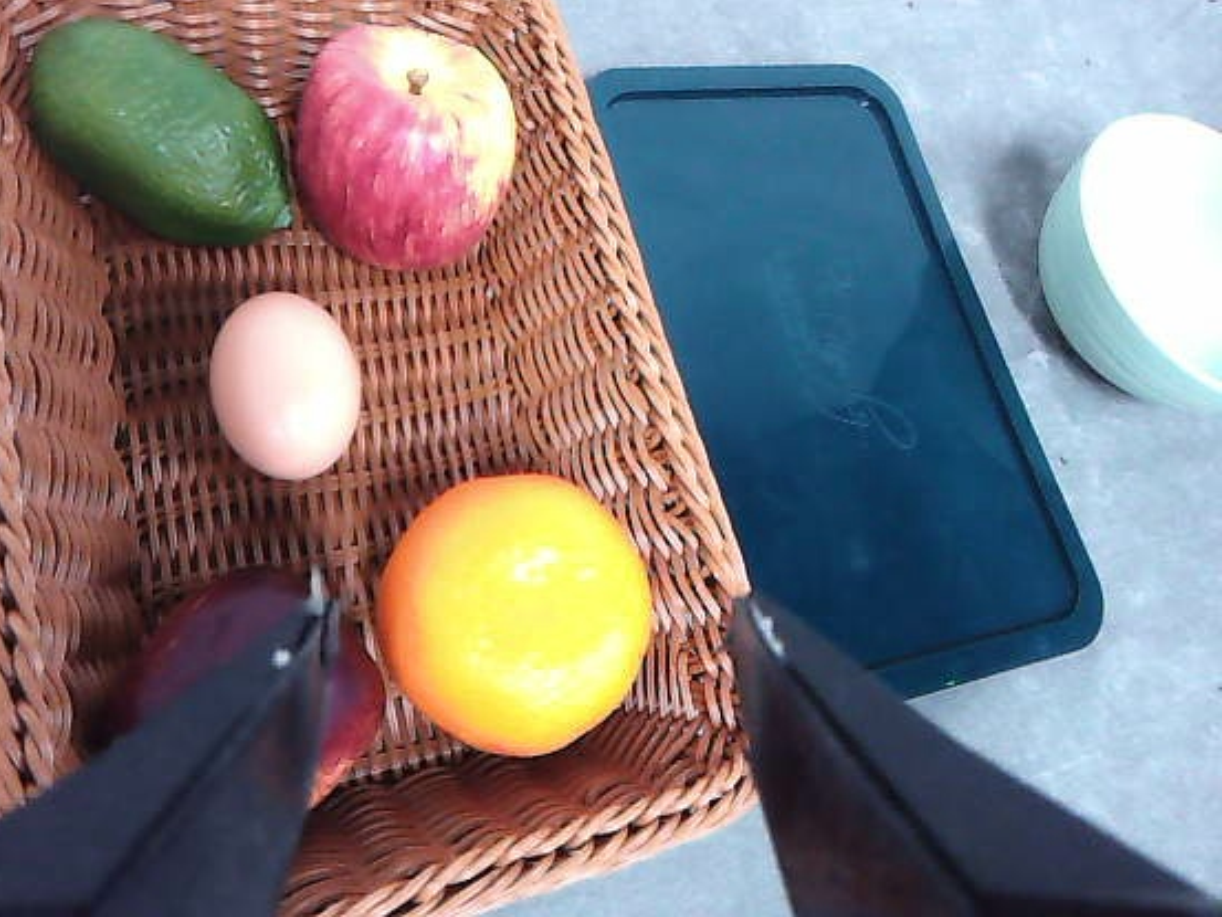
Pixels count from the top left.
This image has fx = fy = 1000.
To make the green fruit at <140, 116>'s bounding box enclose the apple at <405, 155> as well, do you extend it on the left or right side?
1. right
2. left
1

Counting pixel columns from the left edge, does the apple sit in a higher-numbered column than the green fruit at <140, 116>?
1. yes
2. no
1

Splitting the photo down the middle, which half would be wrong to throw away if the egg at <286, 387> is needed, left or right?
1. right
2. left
2

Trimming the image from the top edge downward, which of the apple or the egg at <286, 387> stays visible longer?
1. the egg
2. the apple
1

